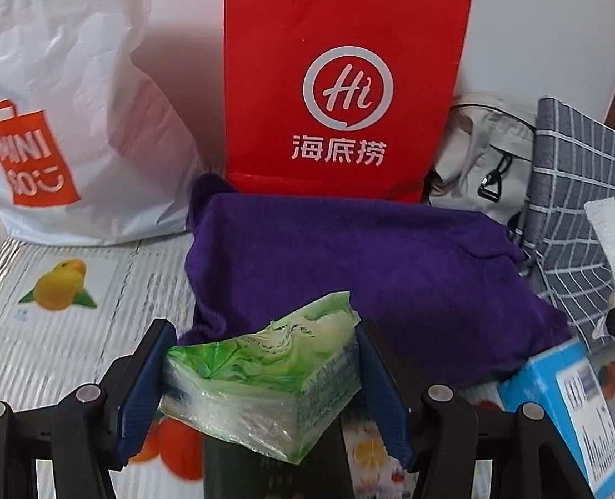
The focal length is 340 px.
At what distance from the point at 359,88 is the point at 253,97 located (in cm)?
9.8

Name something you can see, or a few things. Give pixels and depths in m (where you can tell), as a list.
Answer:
- green tissue pack [269, 386]: 0.086 m
- purple towel [369, 274]: 0.340 m
- white cloth [613, 241]
- red paper bag [340, 74]: 0.277 m
- white MINISO plastic bag [58, 86]: 0.168 m
- blue box [580, 414]

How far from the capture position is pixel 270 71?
27.0 centimetres

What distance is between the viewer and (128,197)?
26.5 centimetres

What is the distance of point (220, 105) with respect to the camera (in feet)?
1.255

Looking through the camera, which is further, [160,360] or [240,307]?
[240,307]

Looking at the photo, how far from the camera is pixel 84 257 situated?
292 mm

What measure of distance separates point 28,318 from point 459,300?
422 millimetres

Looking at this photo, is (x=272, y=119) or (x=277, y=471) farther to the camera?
(x=272, y=119)

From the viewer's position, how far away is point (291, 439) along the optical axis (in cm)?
8.3

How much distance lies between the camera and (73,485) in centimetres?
3.9

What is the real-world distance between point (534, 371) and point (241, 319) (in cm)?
25.1

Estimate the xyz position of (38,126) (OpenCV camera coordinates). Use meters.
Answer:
(-0.193, -0.090, 0.179)

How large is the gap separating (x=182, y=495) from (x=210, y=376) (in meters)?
0.164

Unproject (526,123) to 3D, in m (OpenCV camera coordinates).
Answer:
(0.268, -0.145, 0.328)

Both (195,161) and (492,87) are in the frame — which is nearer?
(195,161)

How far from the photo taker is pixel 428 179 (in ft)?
1.361

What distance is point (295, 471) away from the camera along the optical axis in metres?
0.151
